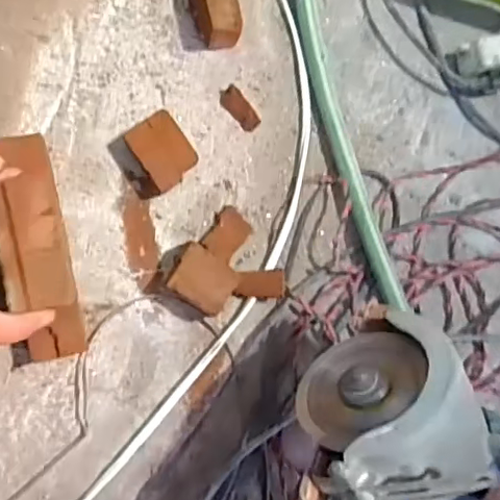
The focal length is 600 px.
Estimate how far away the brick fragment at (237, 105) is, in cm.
57.1
